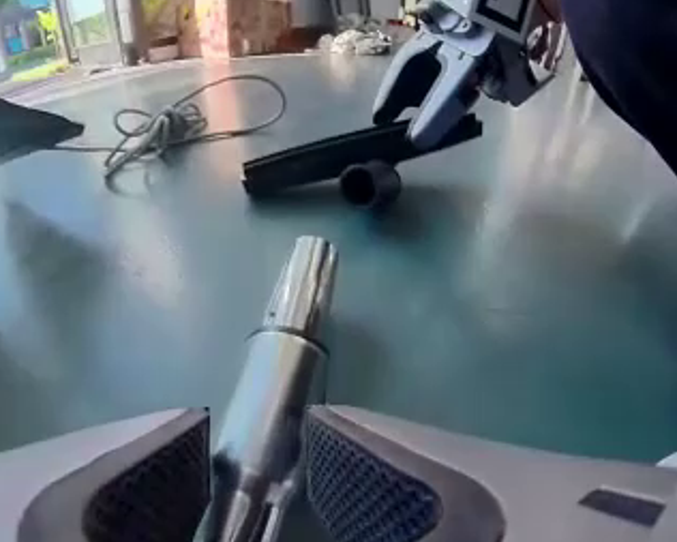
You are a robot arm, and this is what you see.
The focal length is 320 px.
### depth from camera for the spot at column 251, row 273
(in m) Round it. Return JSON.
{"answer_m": 0.23}

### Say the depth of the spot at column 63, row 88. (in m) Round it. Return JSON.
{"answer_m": 0.96}

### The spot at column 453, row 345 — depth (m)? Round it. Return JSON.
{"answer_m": 0.20}

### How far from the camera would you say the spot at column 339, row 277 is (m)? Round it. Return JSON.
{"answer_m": 0.24}

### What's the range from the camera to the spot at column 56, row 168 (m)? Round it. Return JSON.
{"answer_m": 0.36}

